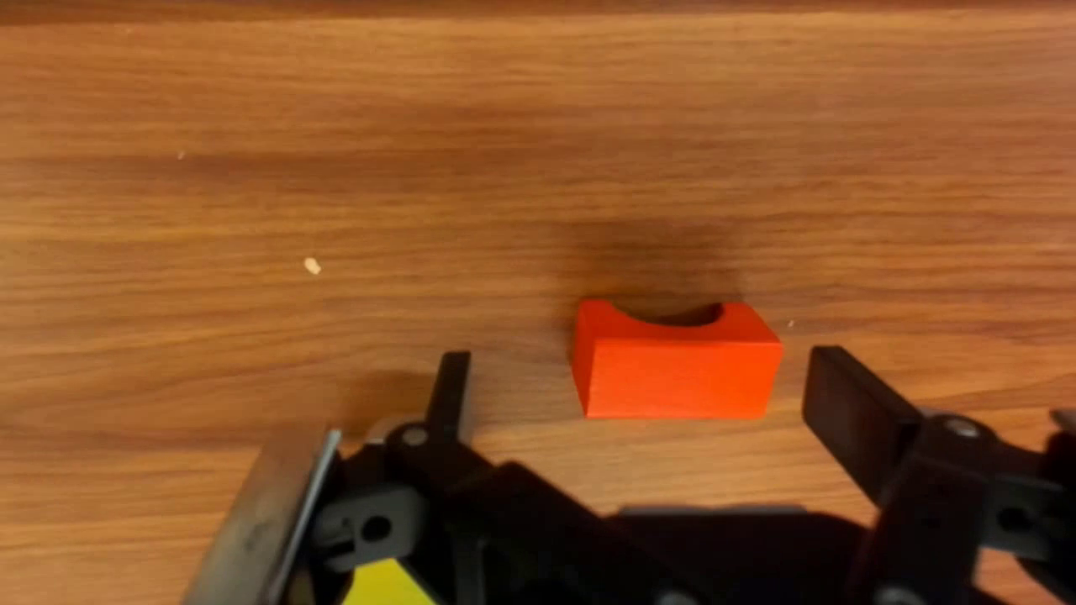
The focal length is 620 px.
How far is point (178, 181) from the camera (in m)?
0.179
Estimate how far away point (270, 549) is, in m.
0.085
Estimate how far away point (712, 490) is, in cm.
24.9
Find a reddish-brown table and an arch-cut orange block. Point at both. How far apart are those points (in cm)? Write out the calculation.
Reddish-brown table: pixel (253, 126), depth ≈ 17.5 cm
Arch-cut orange block: pixel (683, 379), depth ≈ 18.5 cm
Gap across the image ≈ 14.4 cm
Depth gap = 18.5 - 17.5 = 1.0 cm
Total distance = √(gap across the image² + depth gap²) = √(14.4² + 1.0²) = 14.4 cm
